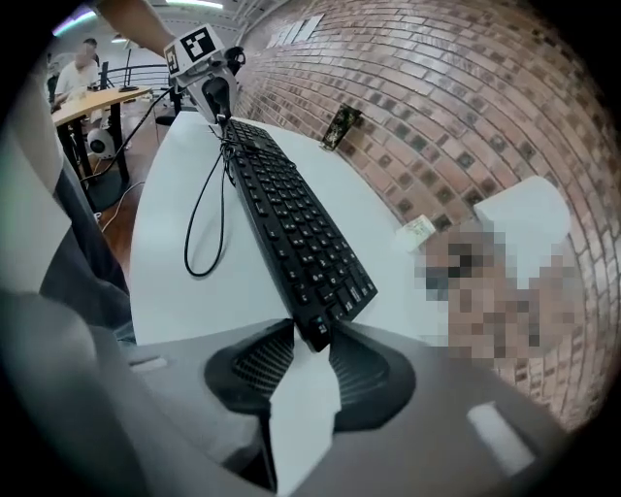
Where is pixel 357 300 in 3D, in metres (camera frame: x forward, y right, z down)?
(0.150, 0.050, 0.057)

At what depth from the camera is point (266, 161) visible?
8.12 inches

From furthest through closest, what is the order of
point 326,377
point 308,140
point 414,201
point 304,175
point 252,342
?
point 308,140 → point 414,201 → point 304,175 → point 326,377 → point 252,342

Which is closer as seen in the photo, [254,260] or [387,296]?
[254,260]

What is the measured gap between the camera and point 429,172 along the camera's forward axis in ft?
1.16

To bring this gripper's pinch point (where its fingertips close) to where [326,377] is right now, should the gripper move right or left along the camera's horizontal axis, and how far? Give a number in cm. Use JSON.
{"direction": "right", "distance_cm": 2.1}

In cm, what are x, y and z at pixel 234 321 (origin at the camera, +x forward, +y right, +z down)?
(10.4, -6.2, 6.0)

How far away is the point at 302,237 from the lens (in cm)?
15.6

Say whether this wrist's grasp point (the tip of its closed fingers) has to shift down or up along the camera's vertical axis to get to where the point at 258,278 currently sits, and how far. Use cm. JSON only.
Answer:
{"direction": "up", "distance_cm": 2.4}

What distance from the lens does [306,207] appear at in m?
0.19

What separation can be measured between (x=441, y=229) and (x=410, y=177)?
19.4 cm

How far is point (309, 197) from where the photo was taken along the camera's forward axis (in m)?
0.21

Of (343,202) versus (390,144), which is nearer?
(343,202)

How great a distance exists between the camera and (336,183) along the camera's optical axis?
36.1 centimetres

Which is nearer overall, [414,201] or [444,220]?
[444,220]

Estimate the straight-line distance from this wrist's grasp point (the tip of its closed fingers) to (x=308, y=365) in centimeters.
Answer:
5.1

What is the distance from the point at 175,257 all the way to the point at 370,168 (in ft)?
2.02

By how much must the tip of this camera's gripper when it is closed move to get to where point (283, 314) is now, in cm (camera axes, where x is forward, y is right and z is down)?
(2.0, -1.8, 0.8)

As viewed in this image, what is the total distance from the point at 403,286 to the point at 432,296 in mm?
141

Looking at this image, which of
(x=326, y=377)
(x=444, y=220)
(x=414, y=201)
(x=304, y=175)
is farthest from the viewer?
(x=414, y=201)

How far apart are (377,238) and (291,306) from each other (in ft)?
0.85

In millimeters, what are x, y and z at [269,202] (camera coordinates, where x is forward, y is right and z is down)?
(159, -47, -52)

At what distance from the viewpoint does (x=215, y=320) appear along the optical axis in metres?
0.10

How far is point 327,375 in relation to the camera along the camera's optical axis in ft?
0.36

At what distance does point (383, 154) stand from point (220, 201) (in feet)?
1.81

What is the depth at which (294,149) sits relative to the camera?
37.1cm

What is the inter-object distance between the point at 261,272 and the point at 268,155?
0.20m
